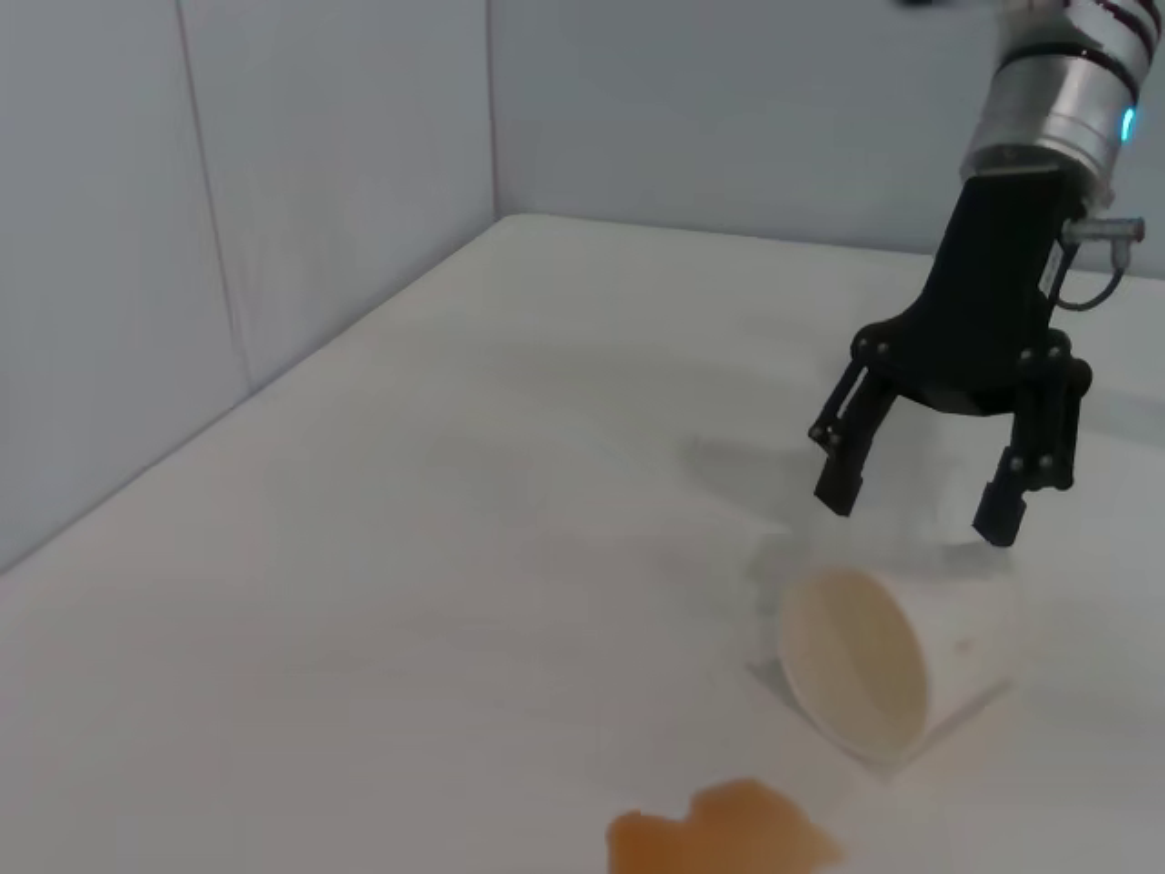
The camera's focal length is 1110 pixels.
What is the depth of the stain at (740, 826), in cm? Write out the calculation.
Actual size ≈ 7.4 cm
Opposite edges: (608, 826), (820, 826)
Size in the image = 820 − 608 = 212 px
Depth = focal length × actual size ÷ size in the image = 1110 × 7.4 ÷ 212 = 38.7 cm
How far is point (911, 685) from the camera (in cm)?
40.5
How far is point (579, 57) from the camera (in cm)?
91.3
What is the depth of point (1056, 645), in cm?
47.6
